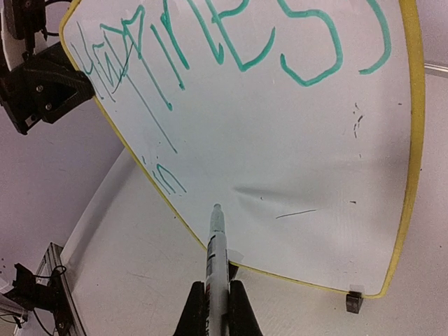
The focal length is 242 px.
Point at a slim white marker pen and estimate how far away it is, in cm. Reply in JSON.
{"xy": [216, 242], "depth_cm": 12.3}
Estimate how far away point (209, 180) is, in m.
0.175
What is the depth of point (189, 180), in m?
0.191
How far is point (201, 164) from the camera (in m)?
0.166
